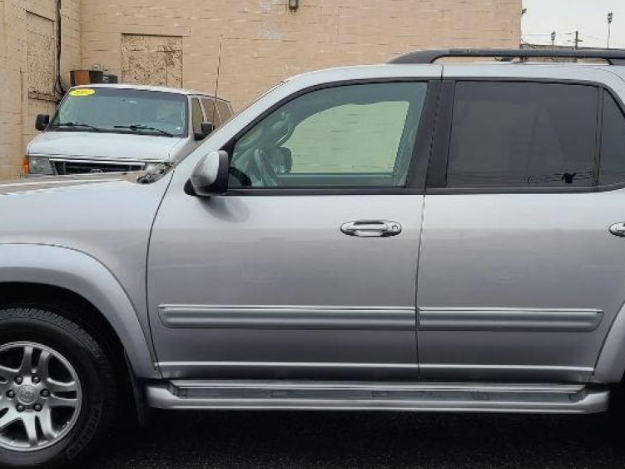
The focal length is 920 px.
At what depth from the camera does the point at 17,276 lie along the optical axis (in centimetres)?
409

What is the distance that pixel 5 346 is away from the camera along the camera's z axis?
415cm

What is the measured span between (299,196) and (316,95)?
0.53 meters

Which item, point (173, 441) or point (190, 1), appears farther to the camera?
point (190, 1)

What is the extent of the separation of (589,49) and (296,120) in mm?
1389

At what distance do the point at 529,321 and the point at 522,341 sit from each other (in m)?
0.10

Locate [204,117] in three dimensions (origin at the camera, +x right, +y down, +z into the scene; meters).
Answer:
(-1.38, -1.51, 12.19)

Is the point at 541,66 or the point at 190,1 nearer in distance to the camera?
the point at 541,66

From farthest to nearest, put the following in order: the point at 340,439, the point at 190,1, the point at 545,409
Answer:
the point at 190,1 > the point at 340,439 > the point at 545,409

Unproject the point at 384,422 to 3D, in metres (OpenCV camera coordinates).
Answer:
(0.39, 1.03, 5.03)

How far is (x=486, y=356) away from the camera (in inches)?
154

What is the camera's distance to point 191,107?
11.7m

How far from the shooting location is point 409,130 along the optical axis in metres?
4.14

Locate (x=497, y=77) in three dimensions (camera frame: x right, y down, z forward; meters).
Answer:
(0.84, -0.72, 4.15)

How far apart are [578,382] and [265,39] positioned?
18.8 m

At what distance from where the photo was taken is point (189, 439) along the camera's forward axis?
476cm

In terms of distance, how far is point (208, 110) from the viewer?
1257 centimetres

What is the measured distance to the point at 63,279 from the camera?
406 cm

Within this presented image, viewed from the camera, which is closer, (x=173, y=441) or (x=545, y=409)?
(x=545, y=409)

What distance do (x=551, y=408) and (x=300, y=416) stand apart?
1712 millimetres

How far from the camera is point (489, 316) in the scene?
386 centimetres

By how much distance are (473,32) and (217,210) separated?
18.6 metres

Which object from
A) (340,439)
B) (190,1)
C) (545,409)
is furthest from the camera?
(190,1)
